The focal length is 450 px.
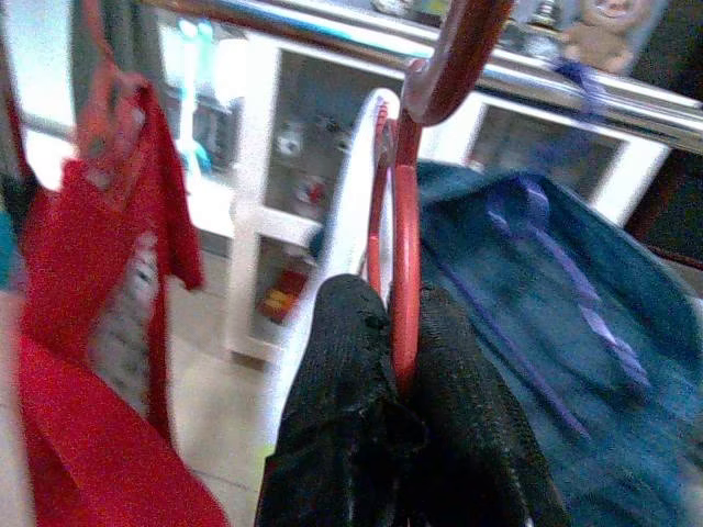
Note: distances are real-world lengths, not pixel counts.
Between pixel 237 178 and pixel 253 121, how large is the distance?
109 mm

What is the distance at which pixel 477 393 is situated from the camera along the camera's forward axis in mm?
61

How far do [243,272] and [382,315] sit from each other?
908 millimetres

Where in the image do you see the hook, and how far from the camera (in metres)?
[449,66], 0.063 metres

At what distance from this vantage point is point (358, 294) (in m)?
0.081

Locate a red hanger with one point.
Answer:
(405, 251)

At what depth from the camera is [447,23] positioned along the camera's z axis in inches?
2.46

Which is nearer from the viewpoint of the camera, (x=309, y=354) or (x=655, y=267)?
(x=309, y=354)

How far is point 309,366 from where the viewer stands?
0.068 meters

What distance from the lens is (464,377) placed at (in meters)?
0.063

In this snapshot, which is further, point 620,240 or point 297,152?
point 297,152

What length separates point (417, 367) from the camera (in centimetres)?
6.8

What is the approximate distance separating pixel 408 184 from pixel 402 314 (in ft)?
0.080

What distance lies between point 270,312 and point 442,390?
3.449 feet

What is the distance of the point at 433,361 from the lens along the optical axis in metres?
0.066

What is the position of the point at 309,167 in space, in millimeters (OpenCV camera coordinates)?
(-84, -177, 861)

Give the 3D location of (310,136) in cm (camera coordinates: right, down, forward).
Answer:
(-7.9, -22.8, 82.7)

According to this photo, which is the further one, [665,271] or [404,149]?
[665,271]

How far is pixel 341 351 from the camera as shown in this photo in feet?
0.218
